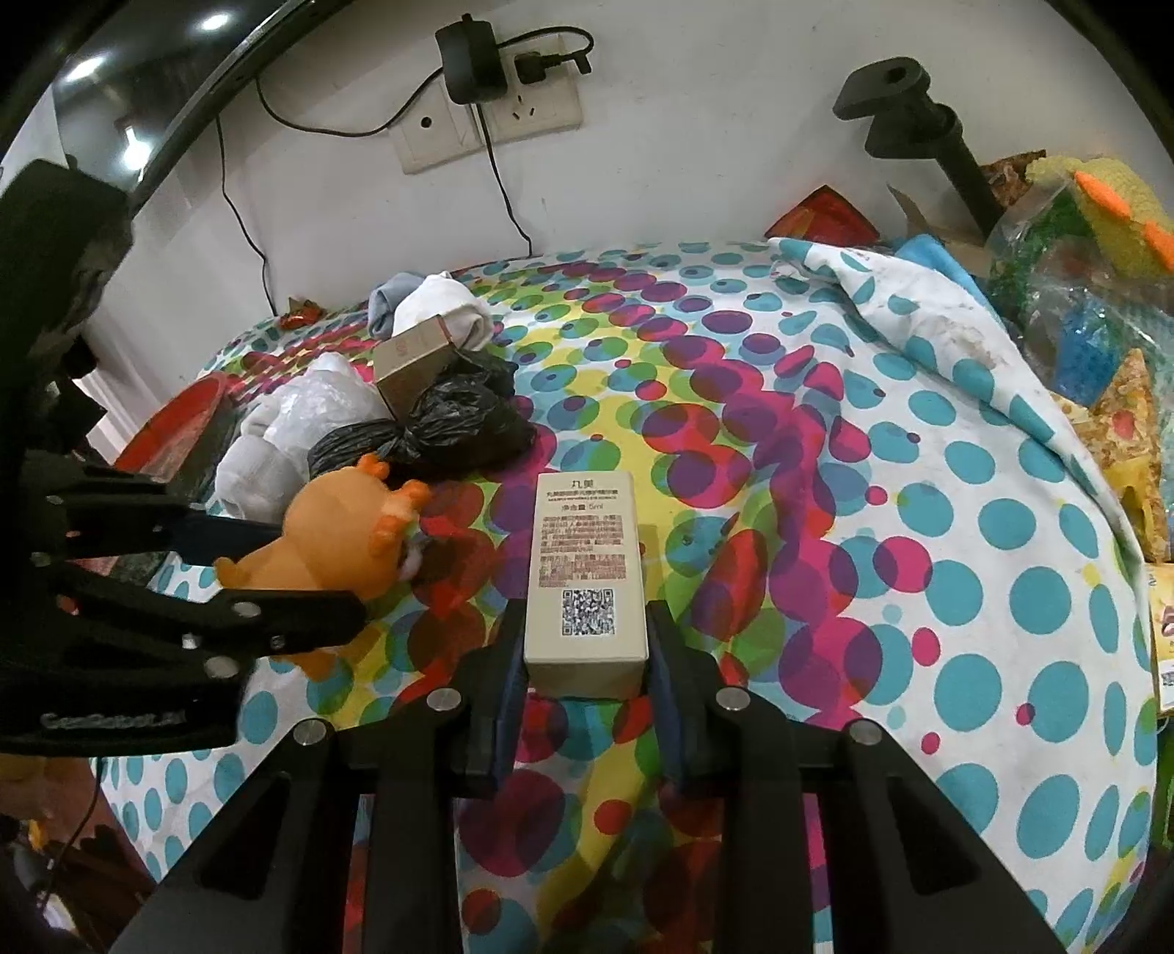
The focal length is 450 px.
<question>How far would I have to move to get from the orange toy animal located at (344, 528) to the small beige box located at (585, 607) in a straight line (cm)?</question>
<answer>8.3 cm</answer>
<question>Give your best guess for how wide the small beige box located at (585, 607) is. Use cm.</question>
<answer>2.8 cm</answer>
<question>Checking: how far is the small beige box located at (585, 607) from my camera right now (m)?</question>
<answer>0.104 m</answer>
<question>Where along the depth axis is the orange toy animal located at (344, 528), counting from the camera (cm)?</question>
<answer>13.0 cm</answer>
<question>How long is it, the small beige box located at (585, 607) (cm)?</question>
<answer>6.2 cm</answer>
